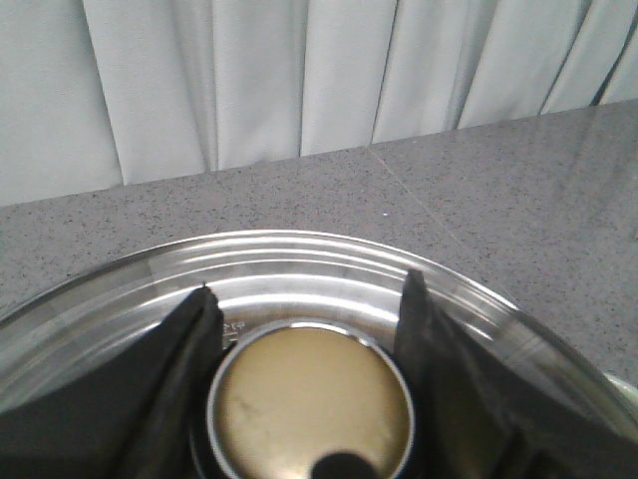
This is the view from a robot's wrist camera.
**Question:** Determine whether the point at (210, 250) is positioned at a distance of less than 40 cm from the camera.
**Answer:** yes

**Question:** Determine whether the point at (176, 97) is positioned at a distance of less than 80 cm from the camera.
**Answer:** yes

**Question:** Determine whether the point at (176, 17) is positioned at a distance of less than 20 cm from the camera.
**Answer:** no

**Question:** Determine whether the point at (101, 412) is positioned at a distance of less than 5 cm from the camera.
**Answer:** no

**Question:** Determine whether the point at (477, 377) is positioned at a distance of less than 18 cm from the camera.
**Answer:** yes

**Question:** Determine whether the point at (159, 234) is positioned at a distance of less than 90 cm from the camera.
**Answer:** yes

